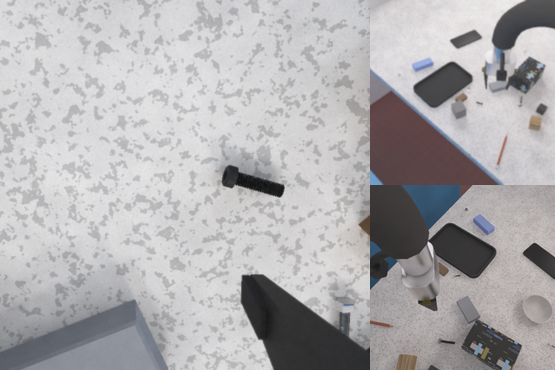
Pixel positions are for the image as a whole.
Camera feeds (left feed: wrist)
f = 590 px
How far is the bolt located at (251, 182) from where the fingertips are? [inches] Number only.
4.1
